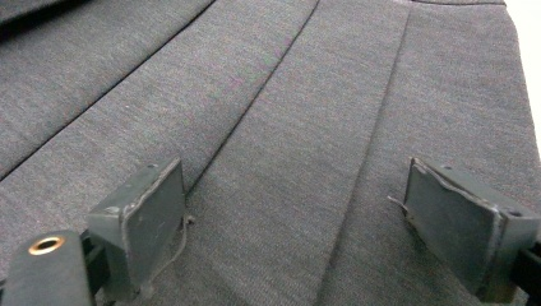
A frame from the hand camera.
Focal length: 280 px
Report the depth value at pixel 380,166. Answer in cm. 10.4 cm.
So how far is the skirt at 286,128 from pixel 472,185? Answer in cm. 7.3 cm.
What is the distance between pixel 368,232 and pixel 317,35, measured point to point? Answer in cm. 11.1 cm.
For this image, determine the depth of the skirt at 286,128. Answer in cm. 12.4 cm.
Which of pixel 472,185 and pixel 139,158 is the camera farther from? Pixel 139,158.
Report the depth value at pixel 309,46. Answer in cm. 15.1 cm.
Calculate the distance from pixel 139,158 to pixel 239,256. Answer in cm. 5.2 cm.
